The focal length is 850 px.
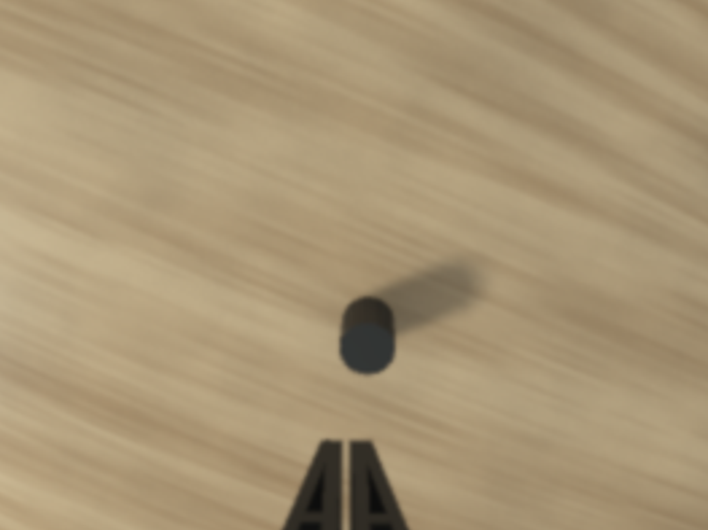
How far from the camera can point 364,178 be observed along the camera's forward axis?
0.233 metres

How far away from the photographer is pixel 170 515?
0.887ft

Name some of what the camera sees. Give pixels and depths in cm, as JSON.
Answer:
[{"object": "cap", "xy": [367, 334], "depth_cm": 22.5}]

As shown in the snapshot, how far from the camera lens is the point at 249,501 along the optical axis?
0.878 feet

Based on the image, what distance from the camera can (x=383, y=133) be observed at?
229mm

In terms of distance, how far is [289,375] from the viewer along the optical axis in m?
0.253
